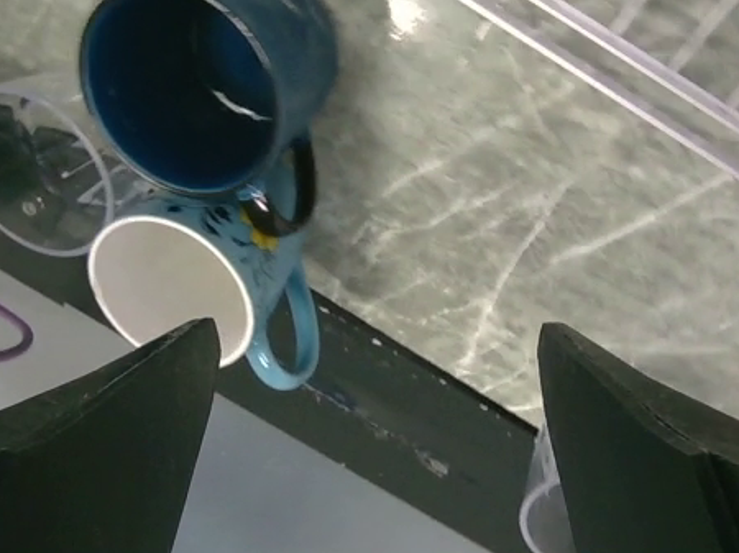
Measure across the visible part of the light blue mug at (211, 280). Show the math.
Real span: about 12.0 cm
Endpoints: (92, 243), (316, 313)
Apparent span = sqrt((316 - 92)^2 + (313 - 243)^2) = 235 px
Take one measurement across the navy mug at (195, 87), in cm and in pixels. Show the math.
Real span: about 10.0 cm
Endpoints: (79, 68), (319, 109)
Apparent span = sqrt((319 - 79)^2 + (109 - 68)^2) = 243 px
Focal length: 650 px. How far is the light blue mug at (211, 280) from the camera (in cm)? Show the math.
Distance = focal length * real span / apparent span = 650 * 12.0 / 235 = 33.2 cm
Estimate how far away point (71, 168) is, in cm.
36.8
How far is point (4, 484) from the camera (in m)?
0.070
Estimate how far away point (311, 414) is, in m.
0.448
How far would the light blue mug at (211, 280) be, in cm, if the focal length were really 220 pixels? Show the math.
Distance = focal length * real span / apparent span = 220 * 12.0 / 235 = 11.2 cm
